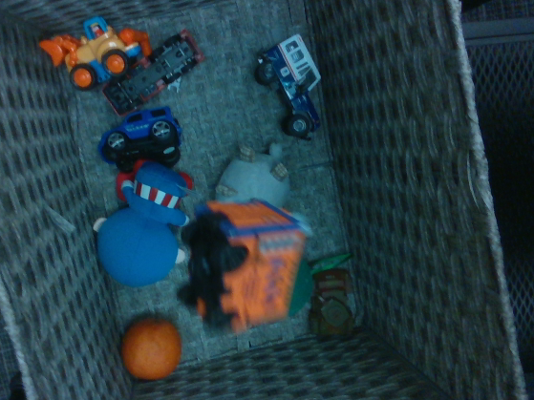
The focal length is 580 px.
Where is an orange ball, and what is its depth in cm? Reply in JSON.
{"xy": [152, 348], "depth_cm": 42.8}
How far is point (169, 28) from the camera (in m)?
0.427
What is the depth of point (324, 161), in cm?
45.4
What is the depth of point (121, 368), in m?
0.427
